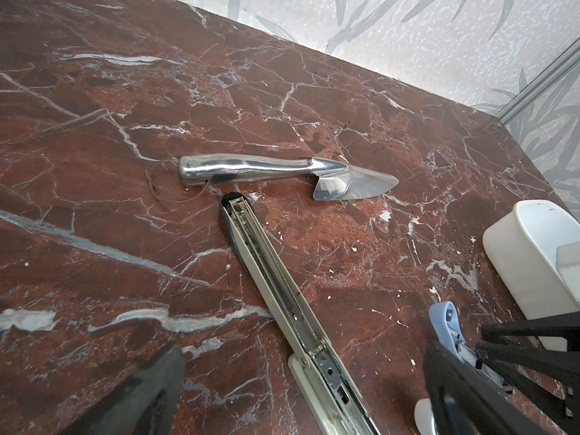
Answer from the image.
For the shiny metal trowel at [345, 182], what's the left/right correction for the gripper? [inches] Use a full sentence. For the fingers to line up with the shiny metal trowel at [345, 182], the hand should shift 2.2 in right.
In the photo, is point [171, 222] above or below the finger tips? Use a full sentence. Point [171, 222] appears above the finger tips in the photo.
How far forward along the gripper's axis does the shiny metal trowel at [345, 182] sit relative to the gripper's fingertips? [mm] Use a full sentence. Counting only the direction the gripper points, the shiny metal trowel at [345, 182] is ahead of the jaw tips by 224 mm.
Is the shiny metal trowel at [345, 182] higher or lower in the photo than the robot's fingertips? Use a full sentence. In the photo, the shiny metal trowel at [345, 182] appears higher than the robot's fingertips.
